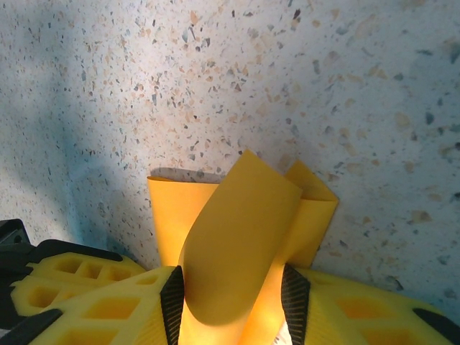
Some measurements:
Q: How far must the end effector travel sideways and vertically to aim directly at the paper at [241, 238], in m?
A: Right by 0.002 metres / up by 0.017 metres
